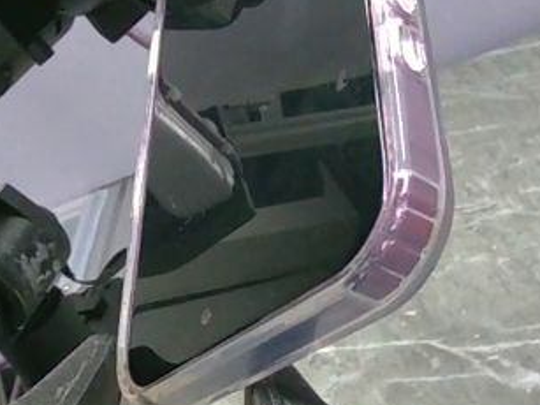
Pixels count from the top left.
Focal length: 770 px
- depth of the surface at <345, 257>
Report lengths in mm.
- About 104 mm.
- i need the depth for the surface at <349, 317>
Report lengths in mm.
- 106 mm or so.
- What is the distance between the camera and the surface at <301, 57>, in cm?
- Roughly 13 cm.
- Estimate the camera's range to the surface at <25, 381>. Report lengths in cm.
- About 54 cm.
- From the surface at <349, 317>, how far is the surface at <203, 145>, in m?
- Somewhere around 0.05 m.
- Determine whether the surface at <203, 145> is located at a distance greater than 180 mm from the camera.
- no
